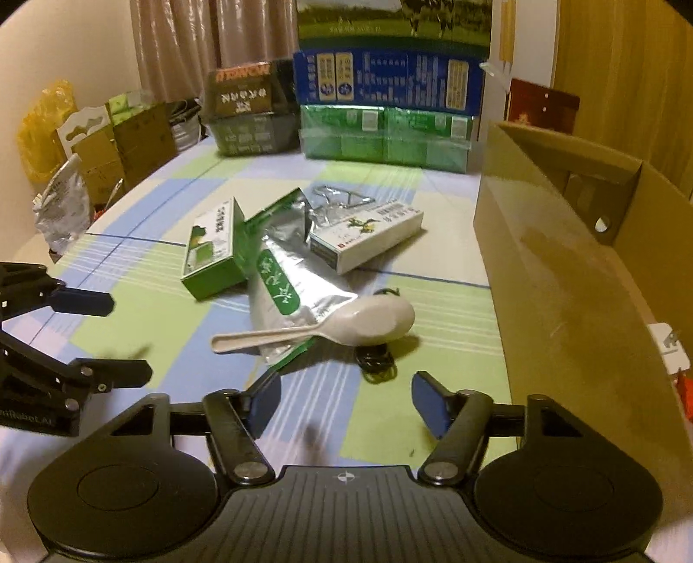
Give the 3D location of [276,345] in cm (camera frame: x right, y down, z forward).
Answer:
(-4.9, 3.3, 22.8)

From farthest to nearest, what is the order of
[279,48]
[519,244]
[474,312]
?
[279,48]
[474,312]
[519,244]

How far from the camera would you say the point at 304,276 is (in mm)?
240

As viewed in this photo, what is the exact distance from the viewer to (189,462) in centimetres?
5.4

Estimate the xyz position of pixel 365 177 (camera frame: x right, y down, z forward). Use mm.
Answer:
(29, -174, 444)

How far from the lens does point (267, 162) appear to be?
50.6cm

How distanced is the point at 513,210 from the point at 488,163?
91 millimetres

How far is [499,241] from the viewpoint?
24.8 centimetres

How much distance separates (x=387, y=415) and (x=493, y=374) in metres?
0.085

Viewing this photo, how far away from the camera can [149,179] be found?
512 millimetres

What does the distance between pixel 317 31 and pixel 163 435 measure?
1.654ft

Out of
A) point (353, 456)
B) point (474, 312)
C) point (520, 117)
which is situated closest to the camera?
point (353, 456)

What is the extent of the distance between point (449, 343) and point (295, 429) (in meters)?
0.130

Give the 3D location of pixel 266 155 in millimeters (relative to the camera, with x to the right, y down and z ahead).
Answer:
(-142, -256, 529)

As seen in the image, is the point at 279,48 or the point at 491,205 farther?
the point at 279,48

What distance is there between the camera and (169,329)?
0.257 meters

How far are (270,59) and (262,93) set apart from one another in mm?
1104

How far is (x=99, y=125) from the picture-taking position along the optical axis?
102.1 cm

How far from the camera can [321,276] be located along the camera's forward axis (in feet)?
0.784

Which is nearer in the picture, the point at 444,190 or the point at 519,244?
the point at 519,244

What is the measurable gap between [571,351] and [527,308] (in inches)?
2.53

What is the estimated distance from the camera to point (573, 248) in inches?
4.89

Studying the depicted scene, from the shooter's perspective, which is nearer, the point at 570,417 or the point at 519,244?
the point at 570,417
